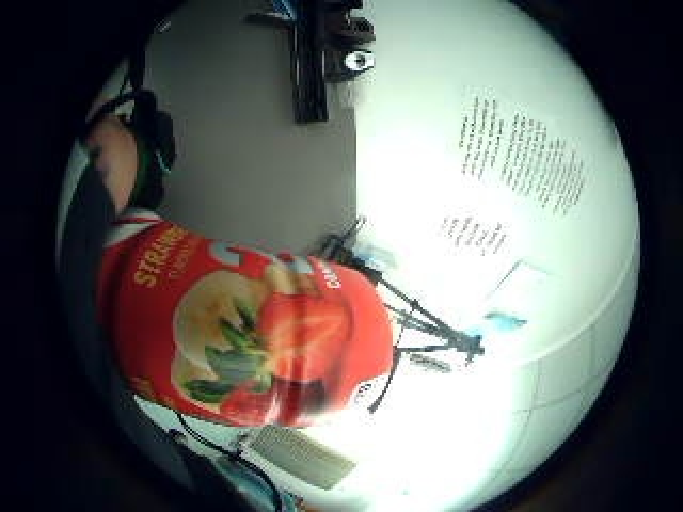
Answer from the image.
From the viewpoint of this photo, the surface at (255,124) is 173 millimetres away.
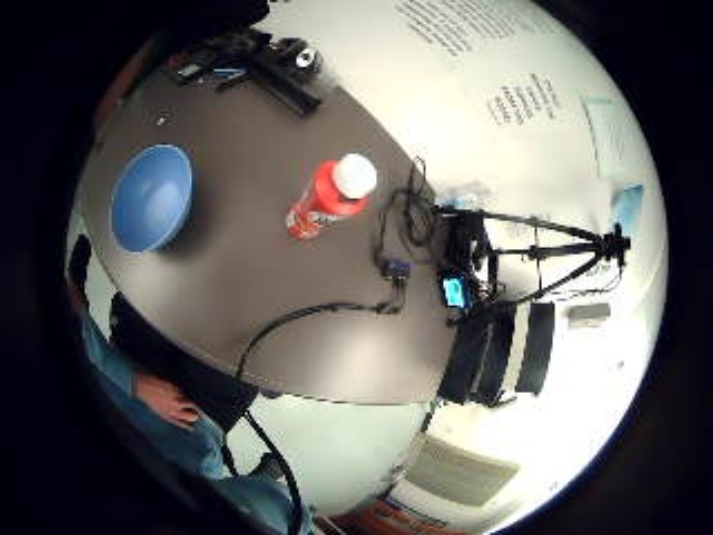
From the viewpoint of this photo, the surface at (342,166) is 140 millimetres away.
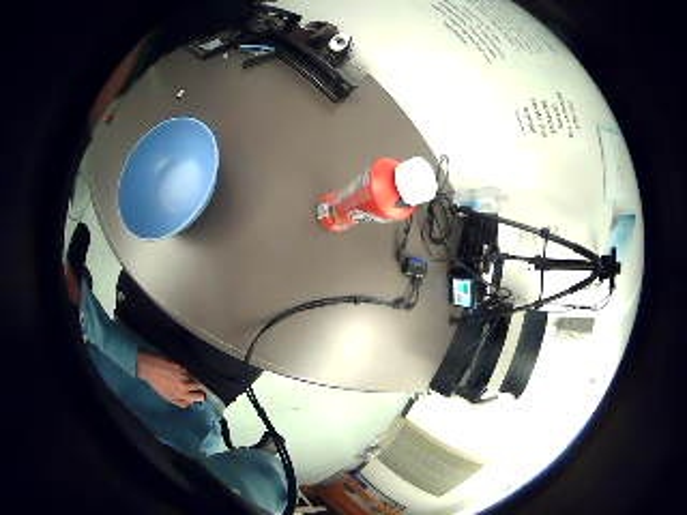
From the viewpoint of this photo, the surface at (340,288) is 295 millimetres away.
